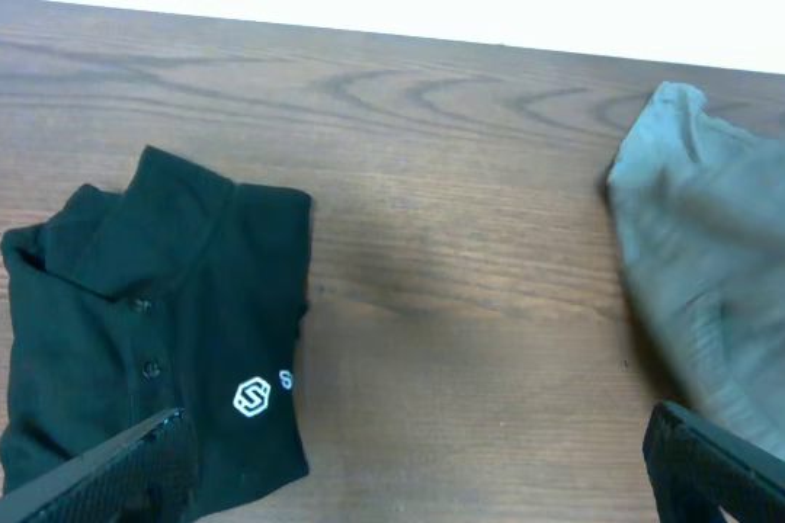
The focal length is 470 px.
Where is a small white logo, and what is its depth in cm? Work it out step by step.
Location: (250, 401)
Edge pixels: (239, 410), (266, 382)
Size in the image = √((266 - 239)² + (410 - 382)²) = 39 px
True size ≈ 2.3 cm
Depth = focal length · true size / size in the image = 470 · 2.3 / 39 = 27.7 cm
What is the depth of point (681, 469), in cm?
7.9
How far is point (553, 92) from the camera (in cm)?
52.7
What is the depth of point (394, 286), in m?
0.382
